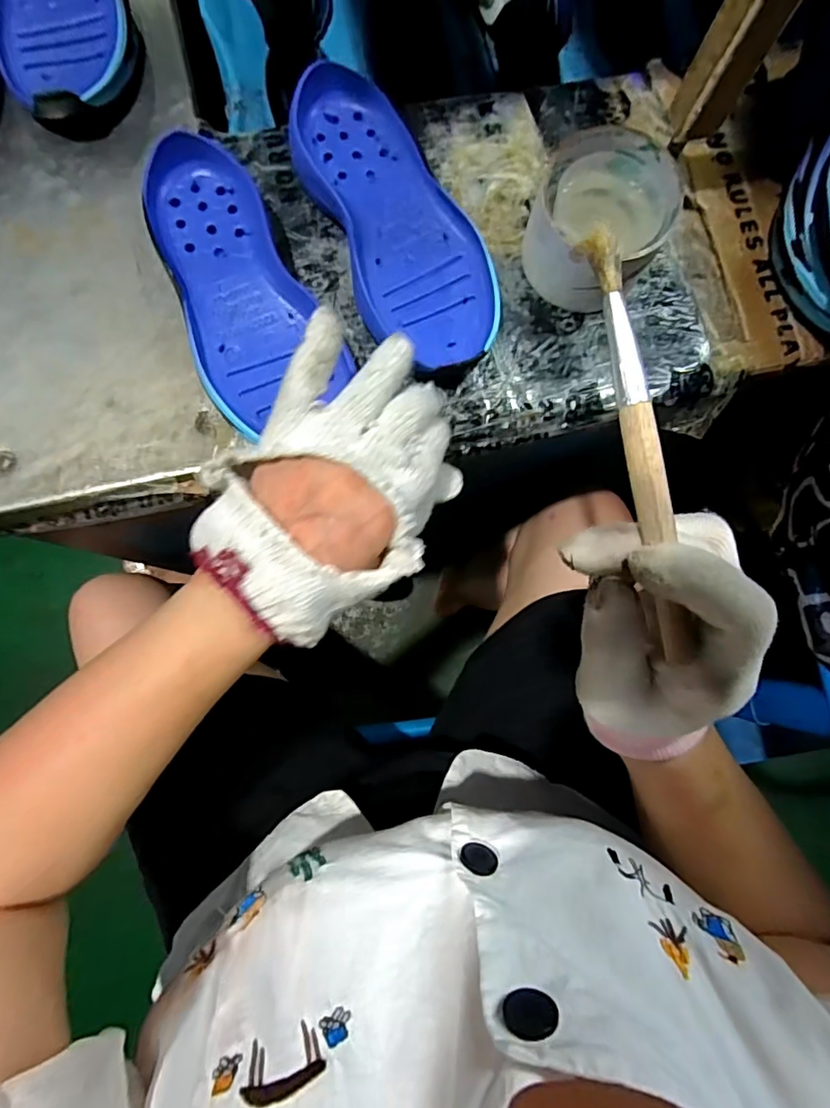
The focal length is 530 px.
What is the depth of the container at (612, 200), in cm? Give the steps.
Opposite edges: (640, 132), (560, 308)
Actual size: about 11.8 cm
Size in the image = sqrt((640 - 560)^2 + (308 - 132)^2) = 193 px
Depth = focal length * actual size / size in the image = 530 * 11.8 / 193 = 32.4 cm
